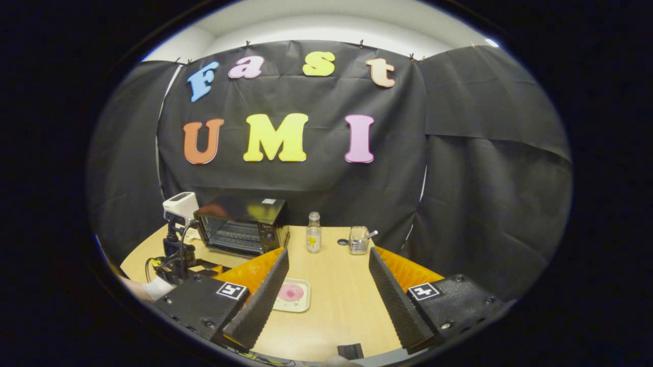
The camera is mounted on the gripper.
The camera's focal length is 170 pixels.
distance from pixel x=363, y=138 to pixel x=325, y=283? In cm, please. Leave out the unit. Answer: 80.8
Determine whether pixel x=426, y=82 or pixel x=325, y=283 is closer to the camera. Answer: pixel x=325, y=283
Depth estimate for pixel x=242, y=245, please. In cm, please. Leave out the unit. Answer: 51.7
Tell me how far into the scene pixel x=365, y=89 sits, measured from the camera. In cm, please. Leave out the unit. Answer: 80.2
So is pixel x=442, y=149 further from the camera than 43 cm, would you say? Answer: Yes
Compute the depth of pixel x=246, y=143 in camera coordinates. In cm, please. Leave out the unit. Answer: 79.4
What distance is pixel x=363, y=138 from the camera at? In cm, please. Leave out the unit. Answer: 85.6
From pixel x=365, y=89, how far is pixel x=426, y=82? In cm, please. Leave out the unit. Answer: 49.7
